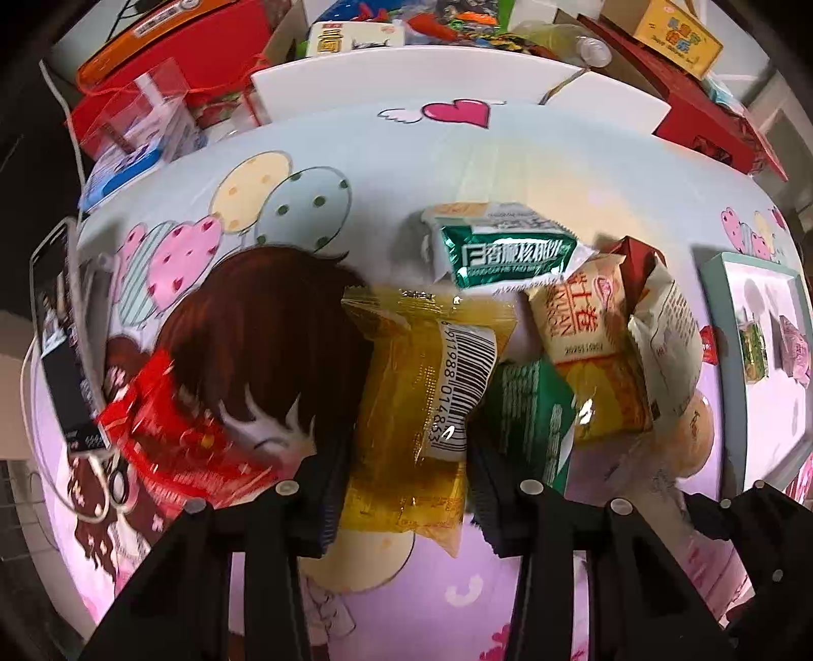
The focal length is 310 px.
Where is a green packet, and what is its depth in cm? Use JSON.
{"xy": [534, 417], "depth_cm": 10.2}
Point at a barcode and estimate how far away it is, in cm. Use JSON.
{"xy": [465, 381], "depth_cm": 9.7}
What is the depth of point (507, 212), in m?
0.126
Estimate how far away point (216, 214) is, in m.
0.158
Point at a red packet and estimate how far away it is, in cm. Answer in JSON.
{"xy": [173, 437], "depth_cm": 10.6}
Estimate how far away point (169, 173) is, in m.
0.171
